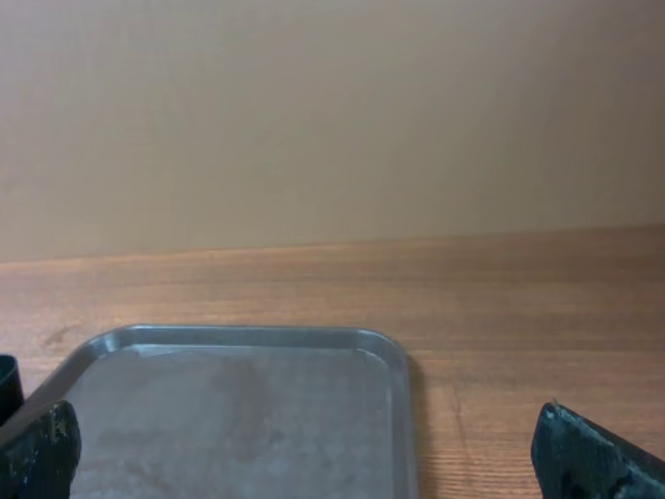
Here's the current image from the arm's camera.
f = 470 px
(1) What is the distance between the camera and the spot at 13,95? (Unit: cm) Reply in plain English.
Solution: About 55.3 centimeters from the camera.
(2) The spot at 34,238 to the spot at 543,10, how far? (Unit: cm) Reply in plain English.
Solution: They're about 69.7 centimeters apart.
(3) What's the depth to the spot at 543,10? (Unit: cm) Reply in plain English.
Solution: I'd estimate 51.5 centimeters.
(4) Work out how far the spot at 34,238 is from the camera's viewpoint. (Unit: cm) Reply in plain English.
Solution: Around 63.7 centimeters.
